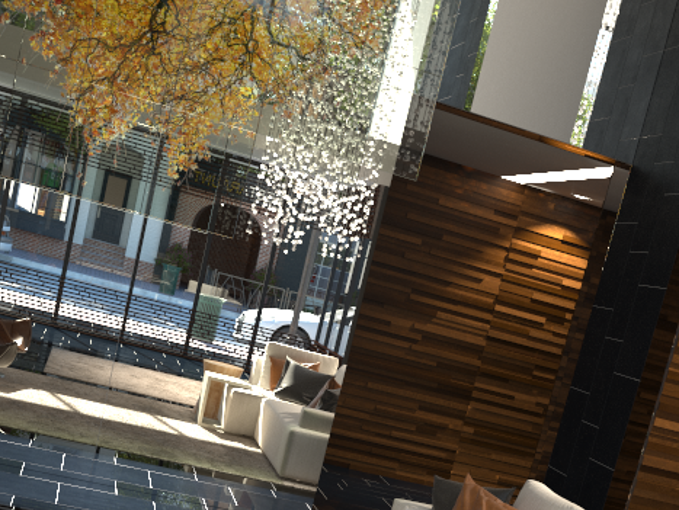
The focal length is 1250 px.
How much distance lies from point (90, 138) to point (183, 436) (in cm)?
200

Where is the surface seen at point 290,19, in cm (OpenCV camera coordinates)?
(-24, -119, 713)

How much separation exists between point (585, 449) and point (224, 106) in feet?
9.90

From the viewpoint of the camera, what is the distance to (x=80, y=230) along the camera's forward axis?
310 inches

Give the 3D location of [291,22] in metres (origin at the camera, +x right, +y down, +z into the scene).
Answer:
(-0.23, -1.18, 7.13)

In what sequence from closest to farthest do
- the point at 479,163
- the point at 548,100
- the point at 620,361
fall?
the point at 620,361, the point at 548,100, the point at 479,163

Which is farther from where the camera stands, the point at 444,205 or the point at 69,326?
the point at 444,205

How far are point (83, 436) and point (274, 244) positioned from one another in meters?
1.67

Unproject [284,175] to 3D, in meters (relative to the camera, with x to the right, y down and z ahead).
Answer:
(-0.33, -0.46, 8.07)

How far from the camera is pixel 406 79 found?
23.8 ft

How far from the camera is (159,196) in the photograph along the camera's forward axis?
7034mm

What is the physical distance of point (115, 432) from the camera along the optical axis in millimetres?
7930

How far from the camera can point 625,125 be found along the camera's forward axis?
8.44 metres

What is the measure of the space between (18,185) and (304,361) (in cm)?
194

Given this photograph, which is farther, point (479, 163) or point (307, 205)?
point (479, 163)

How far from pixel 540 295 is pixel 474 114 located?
3.49 m

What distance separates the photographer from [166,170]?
704cm

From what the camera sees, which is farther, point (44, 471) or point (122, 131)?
point (44, 471)

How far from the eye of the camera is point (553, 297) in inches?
451

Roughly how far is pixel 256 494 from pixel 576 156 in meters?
3.16

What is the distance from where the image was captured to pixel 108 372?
791 cm

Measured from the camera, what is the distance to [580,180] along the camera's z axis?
1005cm

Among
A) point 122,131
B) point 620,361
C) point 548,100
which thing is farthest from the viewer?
point 548,100
